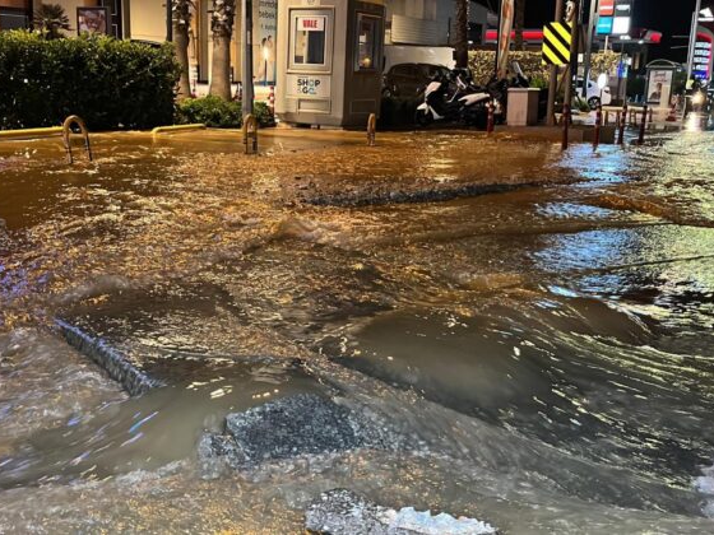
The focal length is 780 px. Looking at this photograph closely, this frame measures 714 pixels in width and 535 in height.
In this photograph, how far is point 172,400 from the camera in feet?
12.2

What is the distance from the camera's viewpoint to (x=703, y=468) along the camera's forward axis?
361cm

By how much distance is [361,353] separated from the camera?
14.6 feet

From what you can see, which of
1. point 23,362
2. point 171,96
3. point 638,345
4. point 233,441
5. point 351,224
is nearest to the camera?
point 233,441

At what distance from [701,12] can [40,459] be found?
2917 inches

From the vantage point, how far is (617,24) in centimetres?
4487

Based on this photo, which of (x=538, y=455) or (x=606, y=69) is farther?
(x=606, y=69)

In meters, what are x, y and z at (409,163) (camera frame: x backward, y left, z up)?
(-12.80, -0.86, 1.70)

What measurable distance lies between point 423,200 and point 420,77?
1743cm

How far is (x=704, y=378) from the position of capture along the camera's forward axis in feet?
15.0

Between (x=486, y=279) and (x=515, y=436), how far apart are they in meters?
2.62

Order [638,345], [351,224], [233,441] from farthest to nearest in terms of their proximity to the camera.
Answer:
[351,224]
[638,345]
[233,441]

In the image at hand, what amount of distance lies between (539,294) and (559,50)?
1564 cm

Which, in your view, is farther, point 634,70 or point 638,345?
point 634,70

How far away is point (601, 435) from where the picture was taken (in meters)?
3.86

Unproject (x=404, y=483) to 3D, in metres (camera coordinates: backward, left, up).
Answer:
(-3.18, -0.19, -0.88)

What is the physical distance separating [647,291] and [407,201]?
12.7ft

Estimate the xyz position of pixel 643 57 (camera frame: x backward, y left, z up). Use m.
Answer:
(-58.74, -21.32, 15.63)

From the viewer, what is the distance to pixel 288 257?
21.8 feet

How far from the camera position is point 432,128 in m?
20.8

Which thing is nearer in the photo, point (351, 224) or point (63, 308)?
point (63, 308)

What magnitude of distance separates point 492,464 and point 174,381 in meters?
1.63

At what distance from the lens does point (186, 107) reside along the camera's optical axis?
1851 cm
